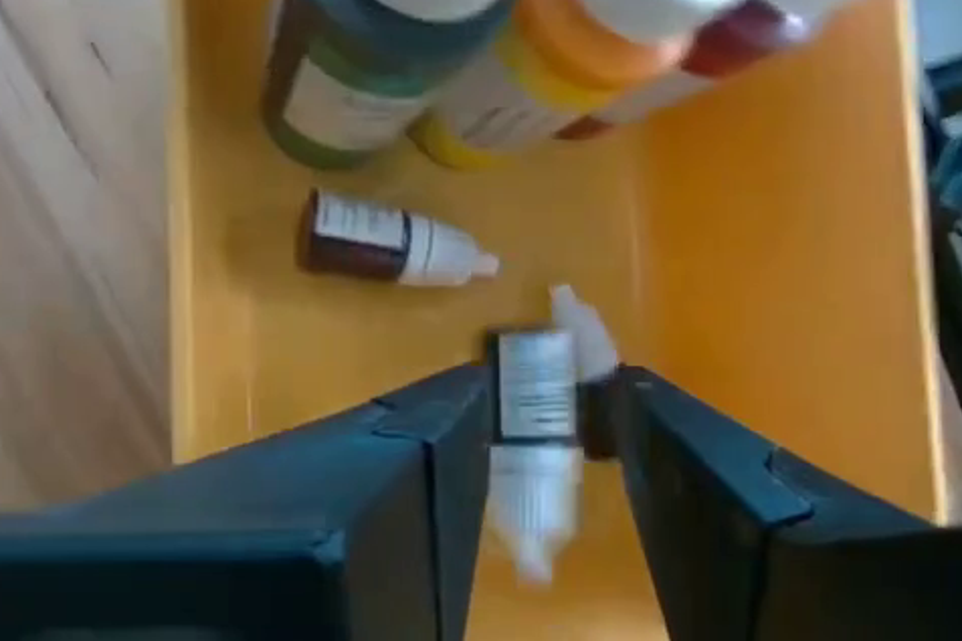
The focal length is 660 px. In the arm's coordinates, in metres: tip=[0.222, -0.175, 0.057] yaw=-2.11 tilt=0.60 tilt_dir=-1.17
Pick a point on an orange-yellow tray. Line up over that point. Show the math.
Orange-yellow tray: at (791, 278)
Spot straight below the gripper: (445, 376)
Offset right in the image ≈ 0.072 m
Offset up in the image ≈ 0.024 m
Image right, in the arm's axes = (cos(yaw), sin(yaw)) = (cos(-2.11), sin(-2.11)) = (-0.513, -0.858)
Image up, in the arm's axes = (-sin(yaw), cos(yaw)) = (0.858, -0.513)
Move = offset right * image right + offset up * image up = 0.072 * (-0.513, -0.858) + 0.024 * (0.858, -0.513) = (-0.016, -0.074) m
Target = tip + move = (0.222, -0.175) + (-0.016, -0.074) = (0.206, -0.249) m
Distance to move = sqrt((-0.016)^2 + (-0.074)^2) = 0.076 m
Already lined up (within 0.02 m)? 0.076 >= 0.02, so no
